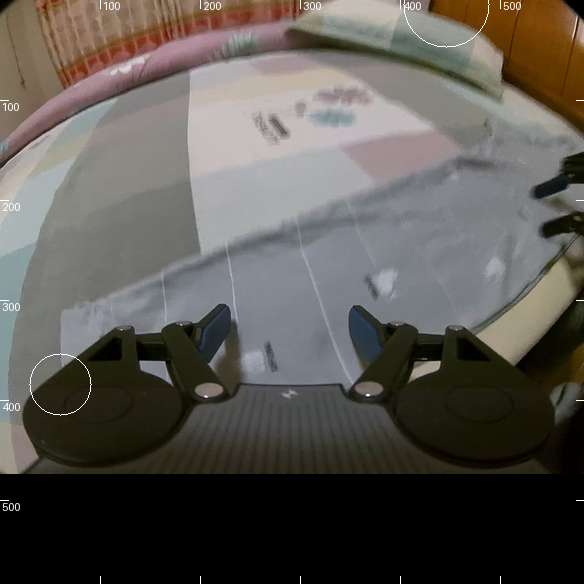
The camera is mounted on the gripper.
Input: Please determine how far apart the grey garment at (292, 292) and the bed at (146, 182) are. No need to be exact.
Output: 22 centimetres
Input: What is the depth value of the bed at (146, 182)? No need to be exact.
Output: 28 centimetres
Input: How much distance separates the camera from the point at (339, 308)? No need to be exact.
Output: 17 centimetres
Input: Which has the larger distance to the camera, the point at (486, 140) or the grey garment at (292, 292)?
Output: the point at (486, 140)
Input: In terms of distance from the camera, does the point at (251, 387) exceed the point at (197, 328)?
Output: no
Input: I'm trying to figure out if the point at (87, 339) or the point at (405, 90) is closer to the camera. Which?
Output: the point at (87, 339)
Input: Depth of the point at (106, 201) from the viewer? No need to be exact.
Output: 27 centimetres
